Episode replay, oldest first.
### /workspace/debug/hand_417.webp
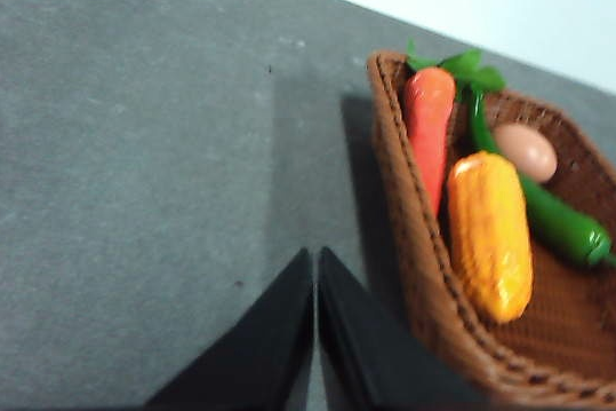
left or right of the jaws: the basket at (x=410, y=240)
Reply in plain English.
For the basket at (x=410, y=240), it's right.

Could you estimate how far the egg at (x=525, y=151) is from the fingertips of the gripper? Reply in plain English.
I estimate 339 mm.

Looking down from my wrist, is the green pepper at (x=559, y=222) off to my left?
nope

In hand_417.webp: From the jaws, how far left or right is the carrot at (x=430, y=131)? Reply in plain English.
81 mm right or so.

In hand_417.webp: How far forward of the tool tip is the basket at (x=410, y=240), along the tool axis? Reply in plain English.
113 mm.

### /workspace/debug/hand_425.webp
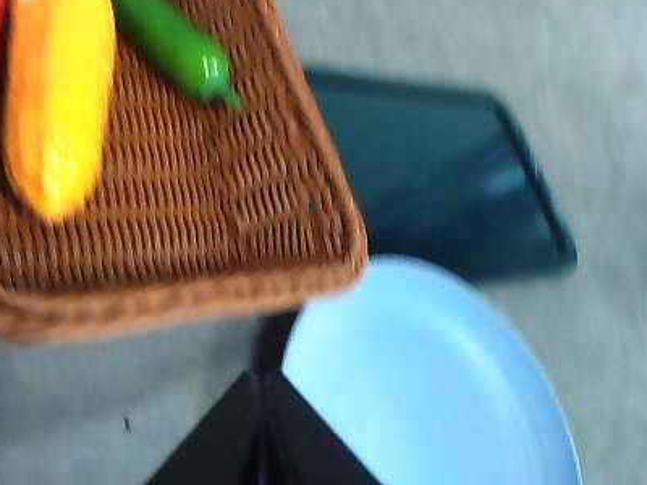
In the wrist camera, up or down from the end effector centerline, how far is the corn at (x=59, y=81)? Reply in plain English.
Nudge it 16 mm up.

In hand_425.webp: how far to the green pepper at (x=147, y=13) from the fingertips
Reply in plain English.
302 mm from the fingertips.

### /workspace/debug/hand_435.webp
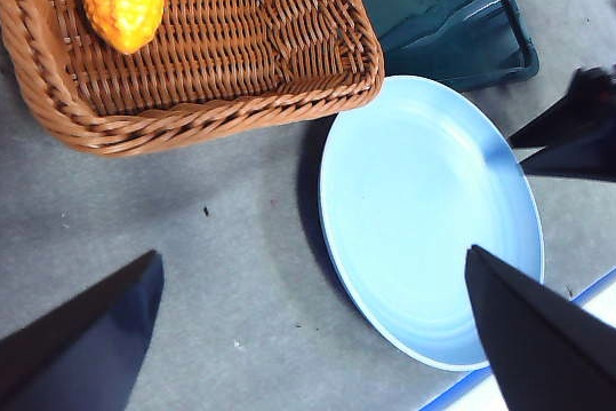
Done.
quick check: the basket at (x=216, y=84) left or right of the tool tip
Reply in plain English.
Going by the photo, left.

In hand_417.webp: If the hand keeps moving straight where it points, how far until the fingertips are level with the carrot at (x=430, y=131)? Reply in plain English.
That'd be 244 mm.

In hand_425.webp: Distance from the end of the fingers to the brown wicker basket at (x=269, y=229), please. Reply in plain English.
Estimated at 250 mm.

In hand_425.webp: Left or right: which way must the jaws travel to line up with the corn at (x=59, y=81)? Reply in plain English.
Confirmed: left.

